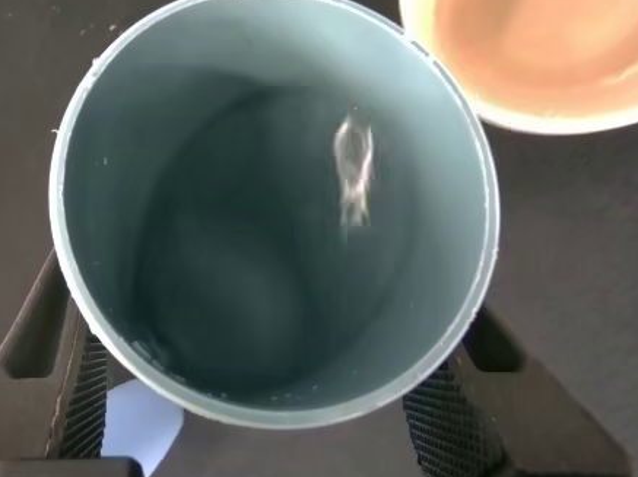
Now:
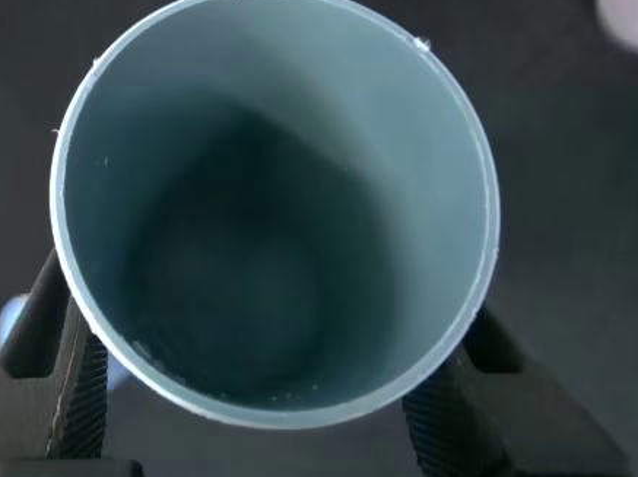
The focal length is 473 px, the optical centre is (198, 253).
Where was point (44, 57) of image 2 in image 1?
[12, 189]
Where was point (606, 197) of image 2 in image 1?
[567, 235]
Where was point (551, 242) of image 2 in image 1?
[522, 291]
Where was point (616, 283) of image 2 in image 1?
[610, 326]
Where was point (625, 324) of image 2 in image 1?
[636, 369]
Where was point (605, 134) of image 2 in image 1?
[542, 168]
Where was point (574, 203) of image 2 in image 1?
[534, 246]
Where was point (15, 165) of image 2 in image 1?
[22, 285]
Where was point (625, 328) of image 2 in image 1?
out of view
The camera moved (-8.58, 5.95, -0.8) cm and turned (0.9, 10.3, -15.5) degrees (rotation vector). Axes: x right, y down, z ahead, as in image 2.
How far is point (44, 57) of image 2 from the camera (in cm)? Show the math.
Same point in image 1: (12, 189)
Lens distortion: small
Without the rotation = (12, 189) rotated by (-0.9, -10.3, 15.5) degrees = (-67, 128)
Parallax in x = -67 - 44 = -111 px
Pixels from centre = -67 - 198 = -265 px
Depth = (focal length * move right - pixels from centre * move ahead) / parallax = (473 * (-8.58) - (-265) * (-0.8)) / (-111) = (-4058.34 - 212) / (-111) = -4270.34 / (-111) = 38.5 cm
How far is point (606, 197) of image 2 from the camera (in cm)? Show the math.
Same point in image 1: (567, 235)
Lens distortion: small
Without the rotation = (567, 235) rotated by (-0.9, -10.3, 15.5) degrees = (439, 322)
Parallax in x = 439 - 606 = -167 px
Pixels from centre = 439 - 198 = 241 px
Depth = (focal length * move right - pixels from centre * move ahead) / parallax = (473 * (-8.58) - 241 * (-0.8)) / (-167) = (-4058.34 - (-192.8)) / (-167) = -3865.54 / (-167) = 23.1 cm
